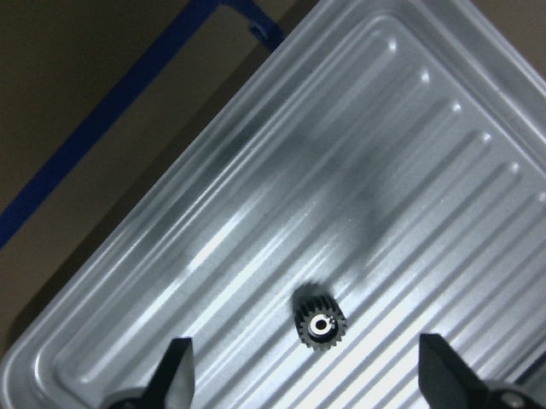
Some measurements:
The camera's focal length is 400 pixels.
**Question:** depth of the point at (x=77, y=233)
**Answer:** 17.4 cm

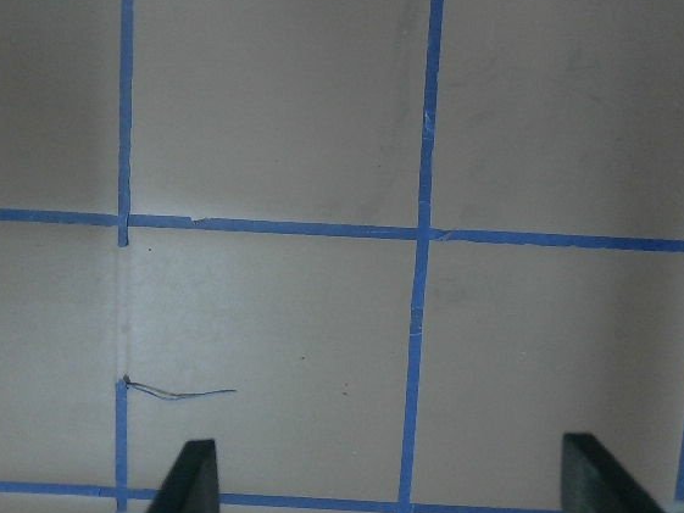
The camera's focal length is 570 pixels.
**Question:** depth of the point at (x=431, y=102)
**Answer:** 45.4 cm

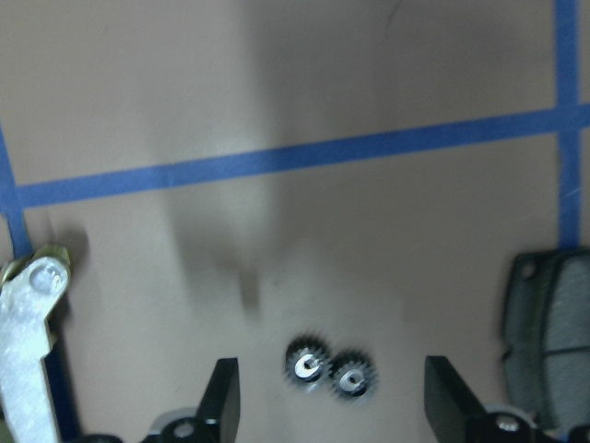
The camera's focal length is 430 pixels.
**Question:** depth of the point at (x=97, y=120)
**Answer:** 18.4 cm

